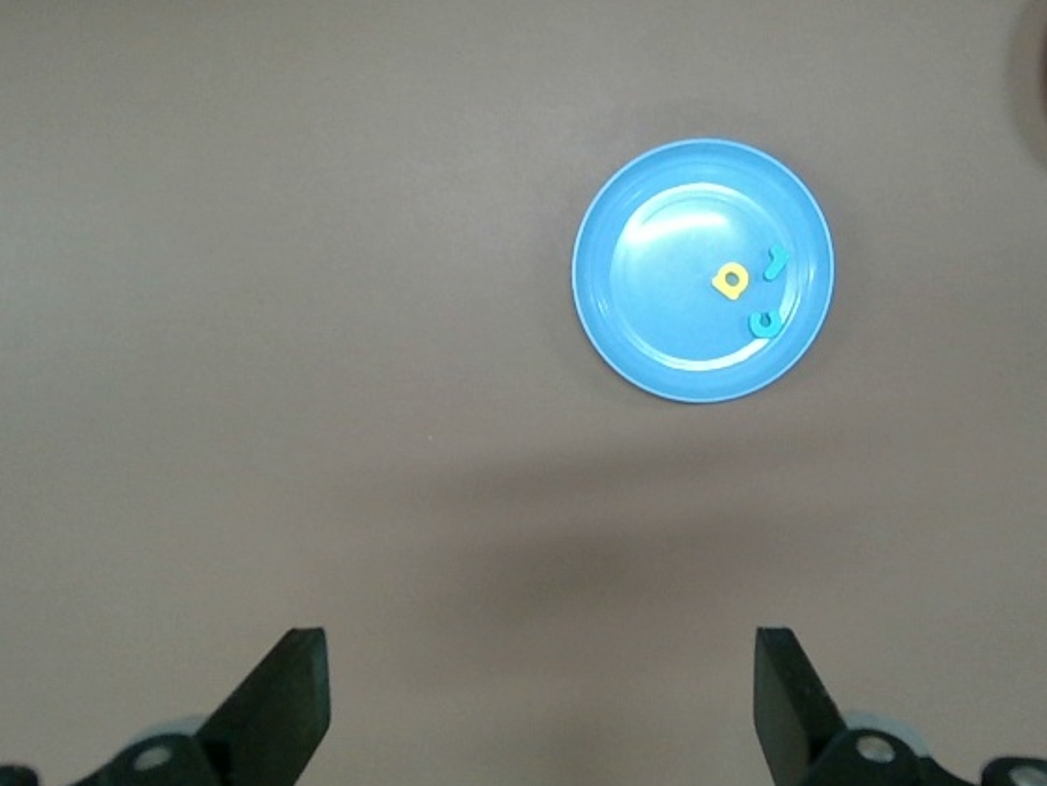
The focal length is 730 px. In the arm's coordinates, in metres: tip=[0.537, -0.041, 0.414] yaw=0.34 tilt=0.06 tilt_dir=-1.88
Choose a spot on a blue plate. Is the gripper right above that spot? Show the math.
Blue plate: at (659, 313)
Going straight down, the gripper lands at: (596, 374)
Gap right in the picture: about 0.049 m
Gap up in the picture: about 0.048 m
Picture right, in the arm's axes = (cos(yaw), sin(yaw)) = (cos(0.34), sin(0.34)) = (0.943, 0.333)
Picture up, in the arm's axes = (-sin(yaw), cos(yaw)) = (-0.333, 0.943)
Move = gap right * picture right + gap up * picture up = 0.049 * (0.943, 0.333) + 0.048 * (-0.333, 0.943) = (0.030, 0.062) m
Goal = tip + move = (0.537, -0.041) + (0.030, 0.062) = (0.567, 0.021) m
Length of the move = sqrt(0.030^2 + 0.062^2) = 0.069 m
Lined up (within 0.02 m)? 0.069 >= 0.02, so no
